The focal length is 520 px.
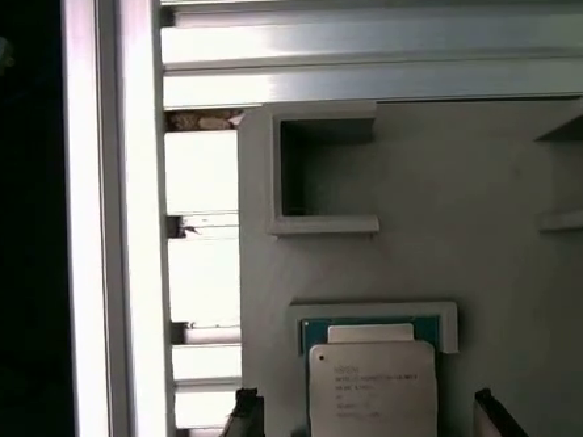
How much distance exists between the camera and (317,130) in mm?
167

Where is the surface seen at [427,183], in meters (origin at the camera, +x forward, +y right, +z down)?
(0.186, 0.049, -0.013)

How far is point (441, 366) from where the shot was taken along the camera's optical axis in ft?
0.60

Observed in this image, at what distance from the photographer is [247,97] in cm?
20.0

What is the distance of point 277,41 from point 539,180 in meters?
0.11

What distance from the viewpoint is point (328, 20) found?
199 millimetres

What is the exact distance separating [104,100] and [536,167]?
0.535 ft

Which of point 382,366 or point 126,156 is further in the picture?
point 126,156

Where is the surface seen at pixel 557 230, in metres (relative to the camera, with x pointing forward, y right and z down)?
(0.176, 0.094, 0.004)

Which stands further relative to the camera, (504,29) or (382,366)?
(504,29)

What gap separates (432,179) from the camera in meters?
0.19

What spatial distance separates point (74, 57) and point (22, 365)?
1.02m

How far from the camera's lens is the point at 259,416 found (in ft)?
0.44

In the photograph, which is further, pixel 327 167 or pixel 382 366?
pixel 327 167

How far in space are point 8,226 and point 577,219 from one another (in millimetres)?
1108

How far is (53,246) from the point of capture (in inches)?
41.45

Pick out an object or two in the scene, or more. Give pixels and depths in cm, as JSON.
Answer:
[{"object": "cpu", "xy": [370, 398], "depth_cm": 16.9}, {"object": "grey holder", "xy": [373, 310], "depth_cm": 17.3}]

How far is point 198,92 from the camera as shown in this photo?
0.662ft
